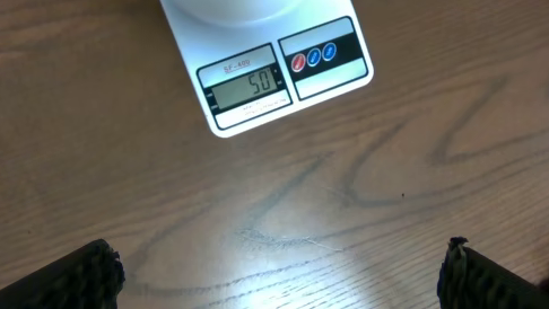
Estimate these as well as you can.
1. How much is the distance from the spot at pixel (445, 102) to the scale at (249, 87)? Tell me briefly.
Best guess: 0.187 m.
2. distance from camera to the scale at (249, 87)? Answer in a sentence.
It's about 0.308 m away.
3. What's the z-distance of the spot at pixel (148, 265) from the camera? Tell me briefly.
0.323 m, roughly.
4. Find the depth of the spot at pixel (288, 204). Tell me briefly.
0.331 m or so.
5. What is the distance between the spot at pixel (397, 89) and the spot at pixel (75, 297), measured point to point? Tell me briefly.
Around 0.312 m.
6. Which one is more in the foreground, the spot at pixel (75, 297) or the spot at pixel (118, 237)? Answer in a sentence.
It's the spot at pixel (75, 297).
